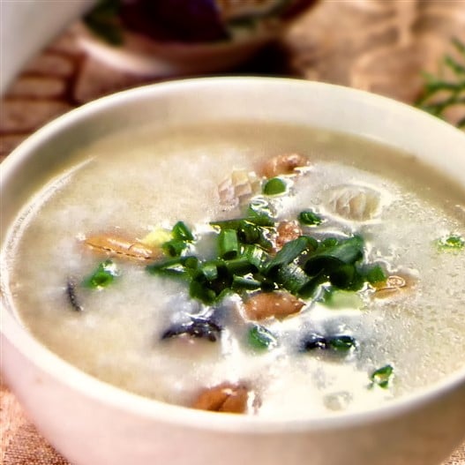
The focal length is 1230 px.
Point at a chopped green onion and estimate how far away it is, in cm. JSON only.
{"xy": [334, 256], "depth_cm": 28.5}
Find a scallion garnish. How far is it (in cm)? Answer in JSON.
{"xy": [101, 275], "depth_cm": 28.6}
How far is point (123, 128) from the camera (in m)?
0.33
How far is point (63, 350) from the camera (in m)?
0.27
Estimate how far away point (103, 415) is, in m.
0.24
